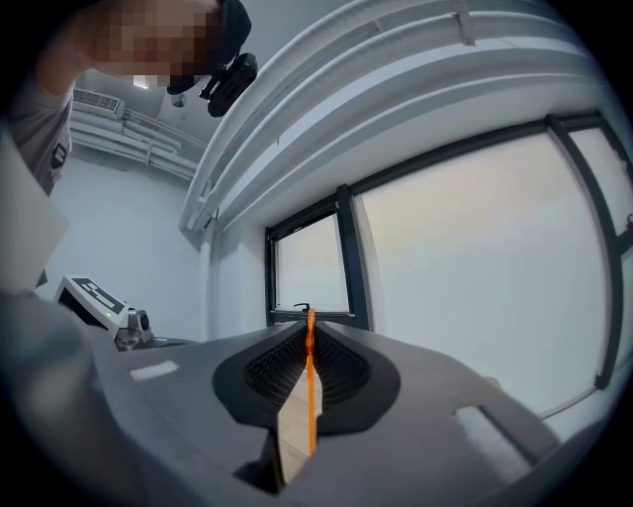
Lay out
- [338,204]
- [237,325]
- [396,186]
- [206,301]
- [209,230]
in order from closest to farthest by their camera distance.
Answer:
1. [396,186]
2. [338,204]
3. [237,325]
4. [206,301]
5. [209,230]

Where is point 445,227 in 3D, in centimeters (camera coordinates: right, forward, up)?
(65.2, 61.9, 12.6)

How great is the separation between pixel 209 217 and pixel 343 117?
1.53 metres

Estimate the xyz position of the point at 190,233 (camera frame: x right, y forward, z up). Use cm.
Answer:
(-169.2, 163.6, 25.1)

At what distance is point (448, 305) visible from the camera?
0.56 m

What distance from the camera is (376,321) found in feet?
2.58

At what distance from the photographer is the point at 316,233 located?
1114mm

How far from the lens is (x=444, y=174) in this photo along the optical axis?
631mm

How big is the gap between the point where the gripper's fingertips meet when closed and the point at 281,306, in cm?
126.0

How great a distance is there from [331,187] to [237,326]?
1.35m

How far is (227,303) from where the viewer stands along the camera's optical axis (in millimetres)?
1311

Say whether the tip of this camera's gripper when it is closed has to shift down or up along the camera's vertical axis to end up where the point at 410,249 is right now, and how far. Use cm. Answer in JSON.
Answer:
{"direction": "up", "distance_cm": 6.9}

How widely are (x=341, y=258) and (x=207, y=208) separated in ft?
4.52

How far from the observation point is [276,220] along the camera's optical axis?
4.446 feet

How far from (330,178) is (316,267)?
615 mm

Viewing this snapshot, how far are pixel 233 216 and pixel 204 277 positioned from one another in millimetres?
750

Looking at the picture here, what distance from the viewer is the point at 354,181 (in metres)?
0.93

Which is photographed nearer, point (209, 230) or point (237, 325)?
point (237, 325)

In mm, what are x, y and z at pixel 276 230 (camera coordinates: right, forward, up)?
(-392, 1396, 209)

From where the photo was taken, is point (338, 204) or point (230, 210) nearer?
point (338, 204)

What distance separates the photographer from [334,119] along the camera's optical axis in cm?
68.3

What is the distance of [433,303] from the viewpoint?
611mm

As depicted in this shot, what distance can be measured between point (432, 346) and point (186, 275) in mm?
2404

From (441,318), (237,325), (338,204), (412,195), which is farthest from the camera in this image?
(237,325)

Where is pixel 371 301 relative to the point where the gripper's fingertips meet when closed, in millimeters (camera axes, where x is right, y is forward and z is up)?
(317, 703, -232)

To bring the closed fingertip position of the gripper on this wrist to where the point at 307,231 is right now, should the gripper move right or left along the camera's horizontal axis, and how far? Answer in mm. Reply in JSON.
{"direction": "left", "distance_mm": 75}

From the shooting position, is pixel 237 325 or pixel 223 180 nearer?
pixel 223 180
